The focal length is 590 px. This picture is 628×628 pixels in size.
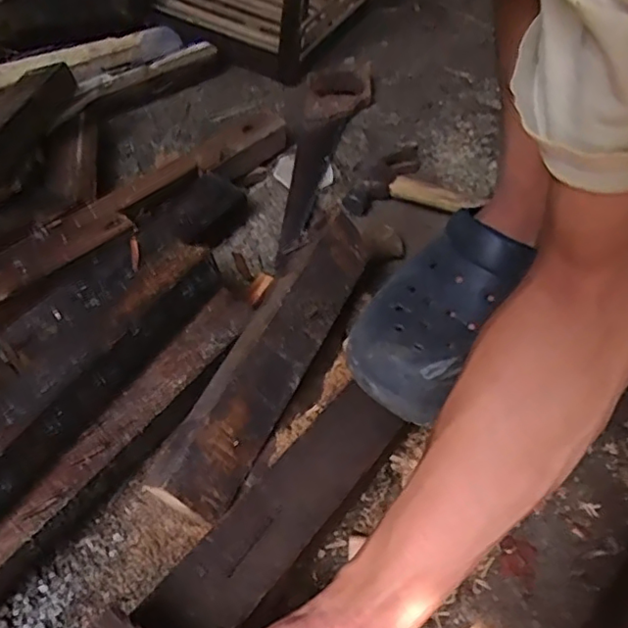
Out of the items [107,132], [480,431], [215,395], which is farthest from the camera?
[107,132]

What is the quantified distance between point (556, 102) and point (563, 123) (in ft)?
0.034

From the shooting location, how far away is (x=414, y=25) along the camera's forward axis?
3.858ft

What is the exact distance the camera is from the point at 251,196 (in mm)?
776

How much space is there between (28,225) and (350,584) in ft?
1.559

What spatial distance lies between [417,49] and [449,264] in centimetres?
79.1

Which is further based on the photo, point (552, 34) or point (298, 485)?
point (298, 485)

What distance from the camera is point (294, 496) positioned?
427 mm

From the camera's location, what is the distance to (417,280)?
0.493 m

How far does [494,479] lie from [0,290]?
0.466m

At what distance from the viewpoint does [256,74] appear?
95.0 centimetres

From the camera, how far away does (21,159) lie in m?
0.673

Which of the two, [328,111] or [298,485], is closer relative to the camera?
[298,485]

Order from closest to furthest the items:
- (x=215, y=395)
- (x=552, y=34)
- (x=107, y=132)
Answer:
(x=552, y=34)
(x=215, y=395)
(x=107, y=132)

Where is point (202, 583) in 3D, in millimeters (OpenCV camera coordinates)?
(-75, 181, 378)

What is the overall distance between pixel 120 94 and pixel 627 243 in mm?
729

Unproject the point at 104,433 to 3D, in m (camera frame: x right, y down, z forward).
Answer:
(-0.177, 0.101, 0.478)

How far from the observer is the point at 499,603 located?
483mm

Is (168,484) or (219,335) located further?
(219,335)

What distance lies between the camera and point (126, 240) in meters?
0.618

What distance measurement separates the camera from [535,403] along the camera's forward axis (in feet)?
1.089

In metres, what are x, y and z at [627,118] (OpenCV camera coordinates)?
(0.128, -0.080, 0.255)

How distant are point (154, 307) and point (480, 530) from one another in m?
0.324
